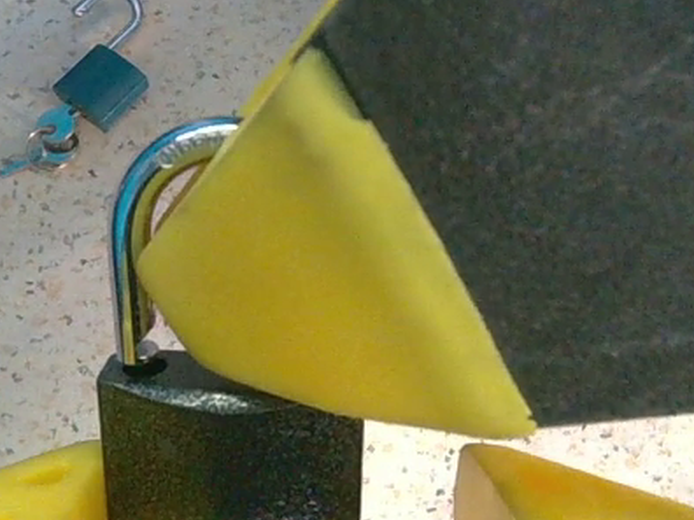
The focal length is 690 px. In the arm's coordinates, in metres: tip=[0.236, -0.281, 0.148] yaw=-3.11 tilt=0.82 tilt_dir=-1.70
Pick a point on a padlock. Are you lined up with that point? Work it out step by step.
Padlock: pixel (233, 480)
Spot straight below the gripper: (291, 480)
Gap right in the picture: about -0.009 m
Gap up in the picture: about 0.000 m
Picture right, in the arm's axes = (cos(yaw), sin(yaw)) = (cos(-3.11), sin(-3.11)) = (-1.000, -0.032)
Picture up, in the arm's axes = (-sin(yaw), cos(yaw)) = (0.032, -1.000)
Move = gap right * picture right + gap up * picture up = -0.009 * (-1.000, -0.032) + 0.000 * (0.032, -1.000) = (0.009, 0.000) m
Goal = tip + move = (0.236, -0.281) + (0.009, 0.000) = (0.245, -0.281) m
Length of the move = sqrt(0.009^2 + 0.000^2) = 0.009 m
Lined up (within 0.02 m)? 0.009 < 0.02, so yes
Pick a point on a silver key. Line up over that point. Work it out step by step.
Silver key: pixel (49, 144)
Spot straight below the gripper: (291, 480)
Gap right in the picture: about -0.066 m
Gap up in the picture: about 0.108 m
Picture right, in the arm's axes = (cos(yaw), sin(yaw)) = (cos(-3.11), sin(-3.11)) = (-1.000, -0.032)
Picture up, in the arm's axes = (-sin(yaw), cos(yaw)) = (0.032, -1.000)
Move = gap right * picture right + gap up * picture up = -0.066 * (-1.000, -0.032) + 0.108 * (0.032, -1.000) = (0.069, -0.106) m
Goal = tip + move = (0.236, -0.281) + (0.069, -0.106) = (0.305, -0.387) m
Length of the move = sqrt(0.069^2 + (-0.106)^2) = 0.126 m
Lined up before the move (within 0.02 m)? 0.126 >= 0.02, so no
